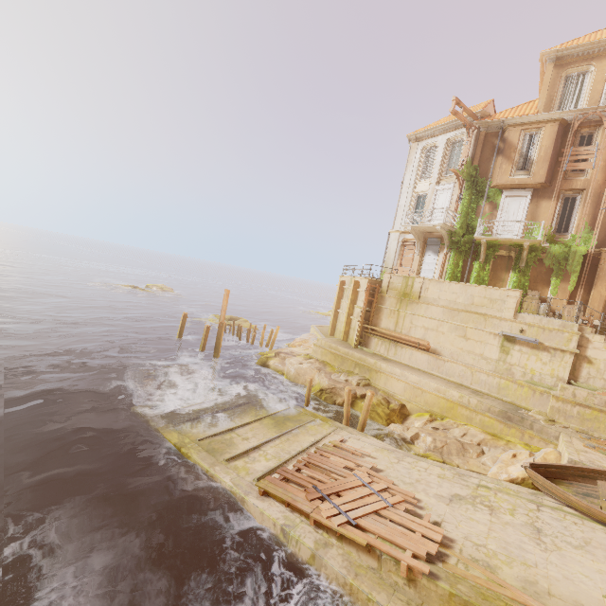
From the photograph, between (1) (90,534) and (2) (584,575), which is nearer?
(2) (584,575)

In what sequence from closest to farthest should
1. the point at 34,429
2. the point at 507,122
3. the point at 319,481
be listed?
the point at 319,481 < the point at 34,429 < the point at 507,122

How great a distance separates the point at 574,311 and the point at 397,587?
17.3 metres

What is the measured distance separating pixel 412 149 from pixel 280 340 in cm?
2425

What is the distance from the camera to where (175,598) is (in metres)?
7.01

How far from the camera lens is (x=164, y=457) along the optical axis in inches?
465

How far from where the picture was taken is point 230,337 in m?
33.4

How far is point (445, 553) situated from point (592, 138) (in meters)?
24.5

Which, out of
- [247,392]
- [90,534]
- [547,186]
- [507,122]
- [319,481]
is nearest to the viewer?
[90,534]

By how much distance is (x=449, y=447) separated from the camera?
1367 cm

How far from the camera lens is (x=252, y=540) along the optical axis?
8.73 metres

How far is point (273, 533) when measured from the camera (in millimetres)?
8516

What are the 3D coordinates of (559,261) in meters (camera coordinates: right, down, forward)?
(15.84, -2.55, 18.73)

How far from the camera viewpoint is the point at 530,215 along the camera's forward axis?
20.0 meters

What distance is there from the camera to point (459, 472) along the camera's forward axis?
37.2 ft

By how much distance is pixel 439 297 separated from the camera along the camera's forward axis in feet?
60.8

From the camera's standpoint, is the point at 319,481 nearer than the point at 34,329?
Yes

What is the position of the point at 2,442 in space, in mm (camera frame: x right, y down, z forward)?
(-11131, 5171, 11219)

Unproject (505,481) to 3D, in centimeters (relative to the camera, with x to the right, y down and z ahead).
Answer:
(722, 638, 1083)

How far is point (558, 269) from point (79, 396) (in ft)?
92.6

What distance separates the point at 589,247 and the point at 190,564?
2461 cm

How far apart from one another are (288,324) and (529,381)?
1491 inches

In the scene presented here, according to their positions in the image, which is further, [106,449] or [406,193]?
[406,193]
